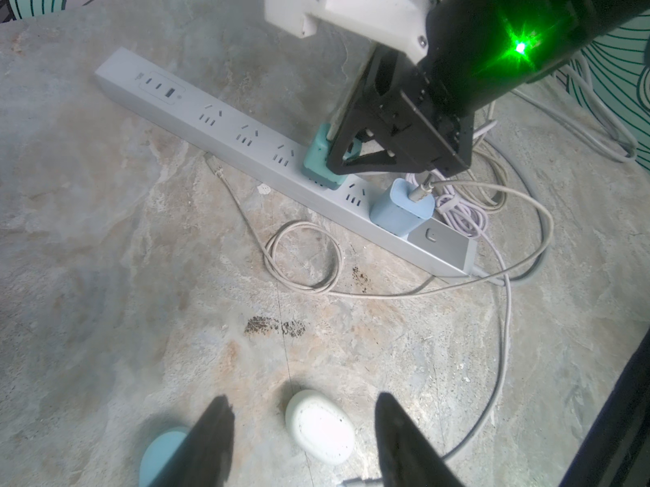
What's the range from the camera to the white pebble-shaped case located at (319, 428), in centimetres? ~21.1 cm
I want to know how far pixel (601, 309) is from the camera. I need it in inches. ~14.6 in
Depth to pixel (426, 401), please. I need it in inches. ~10.6 in
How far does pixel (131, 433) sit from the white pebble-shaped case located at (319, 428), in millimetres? ~147 mm
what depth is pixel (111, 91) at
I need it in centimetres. ~27.2 cm
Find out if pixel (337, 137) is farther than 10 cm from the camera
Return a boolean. true
